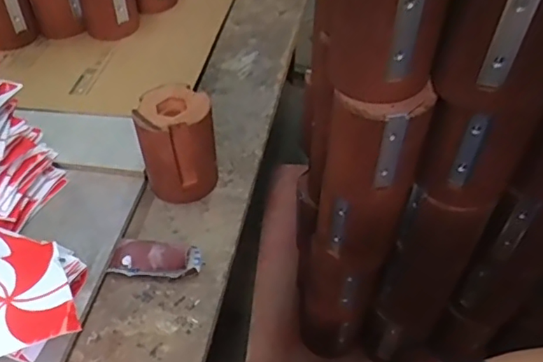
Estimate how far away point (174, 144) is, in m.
0.54
